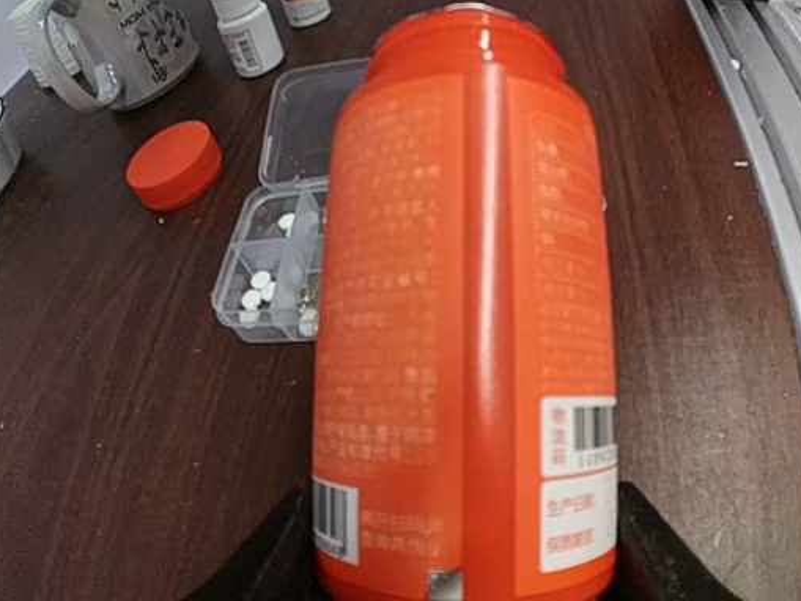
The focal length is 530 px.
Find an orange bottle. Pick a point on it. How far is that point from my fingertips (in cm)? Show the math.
Where the fingertips would meet: at (463, 514), depth ≈ 9.3 cm
Orange bottle: at (466, 452), depth ≈ 6.4 cm
Ahead = object depth − fingertip depth = 6.4 − 9.3 = -2.9 cm
Right of the fingertips ≈ 0.0 cm
Down from the fingertips ≈ -2.6 cm
Total distance = √(ahead² + right² + down²) = √((-2.9)² + 0.0² + (-2.6)²) = 3.9 cm
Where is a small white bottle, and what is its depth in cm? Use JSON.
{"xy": [246, 25], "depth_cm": 28.6}
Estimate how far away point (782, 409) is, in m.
0.136
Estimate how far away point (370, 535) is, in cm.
6.4
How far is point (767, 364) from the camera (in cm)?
14.7
